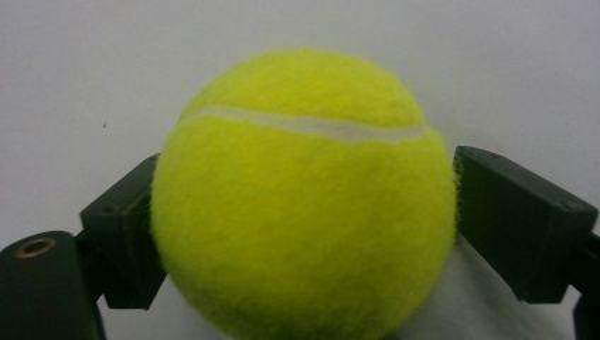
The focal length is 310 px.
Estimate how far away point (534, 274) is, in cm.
6.5
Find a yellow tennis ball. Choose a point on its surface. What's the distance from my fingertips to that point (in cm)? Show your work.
Where the fingertips would meet: at (323, 187), depth ≈ 11.2 cm
Yellow tennis ball: at (303, 190), depth ≈ 4.3 cm
Ahead = object depth - fingertip depth = 4.3 - 11.2 = -6.9 cm
Right of the fingertips ≈ -0.8 cm
Down from the fingertips ≈ -0.4 cm
Distance = √(ahead² + right² + down²) = √((-6.9)² + (-0.8)² + (-0.4)²) = 7.0 cm
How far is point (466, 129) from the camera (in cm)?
10.5
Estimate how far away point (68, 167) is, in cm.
12.7
